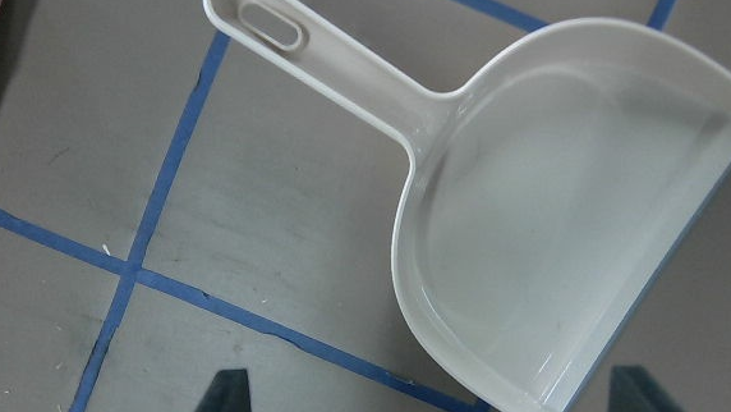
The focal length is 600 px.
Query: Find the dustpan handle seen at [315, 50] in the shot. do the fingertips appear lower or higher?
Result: Lower.
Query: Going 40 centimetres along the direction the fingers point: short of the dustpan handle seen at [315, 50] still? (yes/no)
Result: no
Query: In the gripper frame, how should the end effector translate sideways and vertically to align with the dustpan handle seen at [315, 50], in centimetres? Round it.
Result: 5 centimetres to the left, 10 centimetres up.
